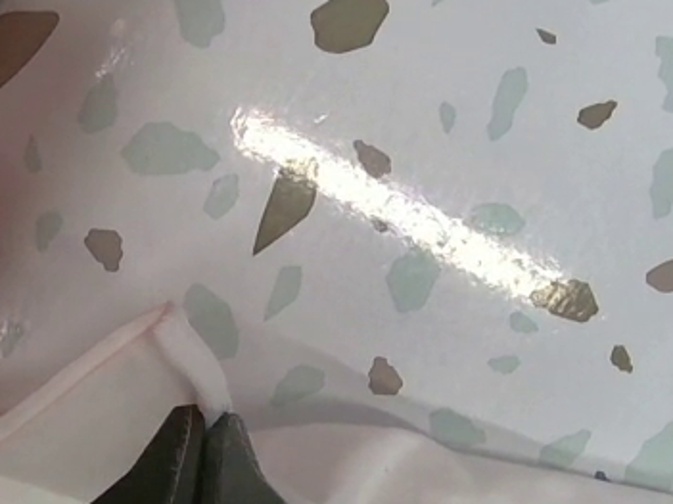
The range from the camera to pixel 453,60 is 188 millimeters.
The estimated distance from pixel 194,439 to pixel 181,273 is 68 millimeters.
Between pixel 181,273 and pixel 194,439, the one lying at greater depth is pixel 181,273.
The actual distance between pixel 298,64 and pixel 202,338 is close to 70 millimeters.
